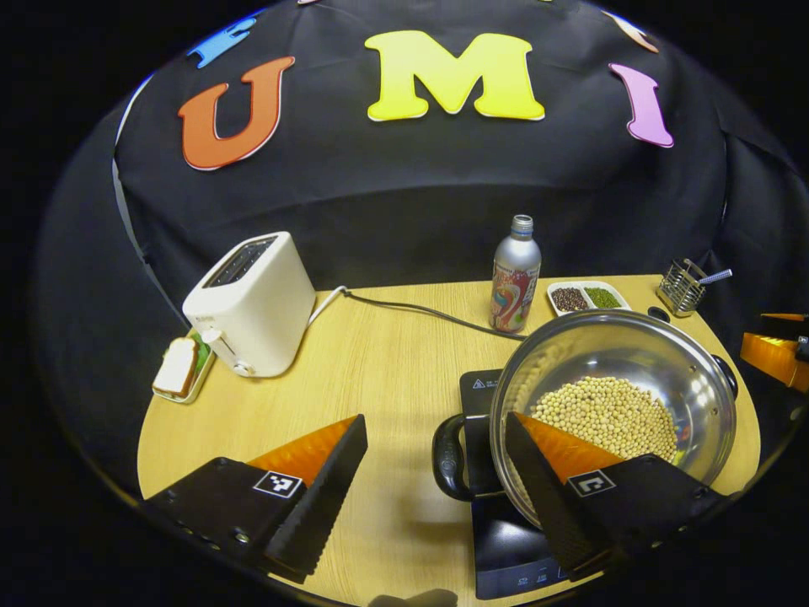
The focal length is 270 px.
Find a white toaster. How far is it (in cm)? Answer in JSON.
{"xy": [253, 303], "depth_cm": 26.8}
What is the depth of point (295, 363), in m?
0.357
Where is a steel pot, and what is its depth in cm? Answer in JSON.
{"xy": [620, 346], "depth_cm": 23.9}
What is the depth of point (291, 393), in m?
0.314
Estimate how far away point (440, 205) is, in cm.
49.8
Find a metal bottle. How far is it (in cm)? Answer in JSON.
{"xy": [515, 274], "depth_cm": 30.9}
